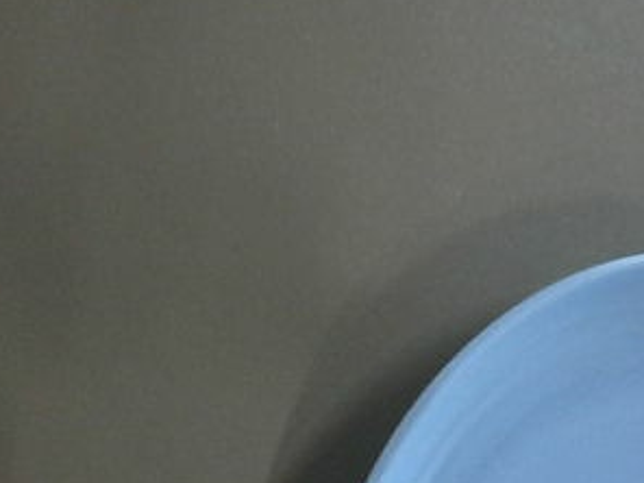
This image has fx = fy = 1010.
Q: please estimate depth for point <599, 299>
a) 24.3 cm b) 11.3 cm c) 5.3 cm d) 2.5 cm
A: a
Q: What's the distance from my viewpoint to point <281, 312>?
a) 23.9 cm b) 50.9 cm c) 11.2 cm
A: a
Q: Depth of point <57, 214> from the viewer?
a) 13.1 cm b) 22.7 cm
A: b
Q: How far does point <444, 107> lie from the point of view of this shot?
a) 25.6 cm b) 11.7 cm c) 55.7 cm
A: a
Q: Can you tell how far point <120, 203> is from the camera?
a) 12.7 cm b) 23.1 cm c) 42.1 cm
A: b
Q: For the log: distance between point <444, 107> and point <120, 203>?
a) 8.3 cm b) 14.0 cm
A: a
